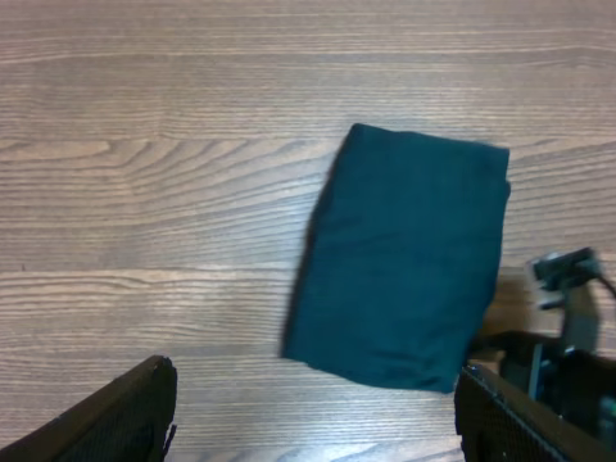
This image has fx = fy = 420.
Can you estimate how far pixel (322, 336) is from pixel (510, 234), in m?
0.210 meters

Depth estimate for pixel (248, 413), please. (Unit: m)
0.370 meters

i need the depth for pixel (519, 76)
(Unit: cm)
42.8 centimeters

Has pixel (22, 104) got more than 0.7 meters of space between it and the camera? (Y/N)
N

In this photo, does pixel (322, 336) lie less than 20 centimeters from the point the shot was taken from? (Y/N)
N

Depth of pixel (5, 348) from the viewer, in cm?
37.1 centimeters

